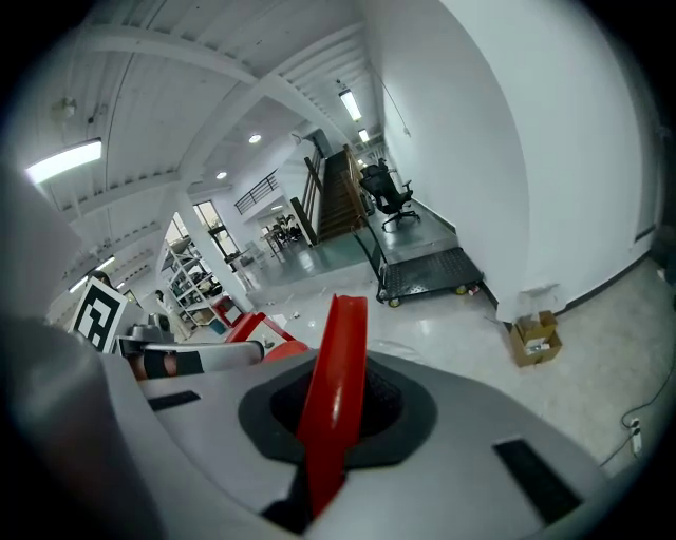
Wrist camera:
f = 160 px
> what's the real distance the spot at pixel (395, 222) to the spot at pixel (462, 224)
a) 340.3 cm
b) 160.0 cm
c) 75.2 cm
b
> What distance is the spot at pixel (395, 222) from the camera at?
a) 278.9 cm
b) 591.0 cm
a
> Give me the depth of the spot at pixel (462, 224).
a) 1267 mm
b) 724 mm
a
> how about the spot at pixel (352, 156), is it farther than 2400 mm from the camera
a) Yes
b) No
a
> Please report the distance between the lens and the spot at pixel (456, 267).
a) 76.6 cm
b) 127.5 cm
b
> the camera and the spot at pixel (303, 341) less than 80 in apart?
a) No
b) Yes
b
